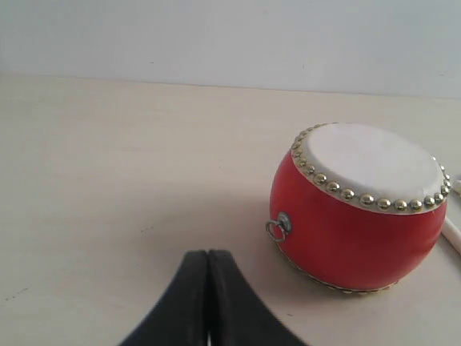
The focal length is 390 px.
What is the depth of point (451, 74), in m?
0.679
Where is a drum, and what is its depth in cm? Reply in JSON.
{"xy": [358, 202], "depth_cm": 27.9}
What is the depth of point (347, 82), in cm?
67.6
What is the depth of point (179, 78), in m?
0.654
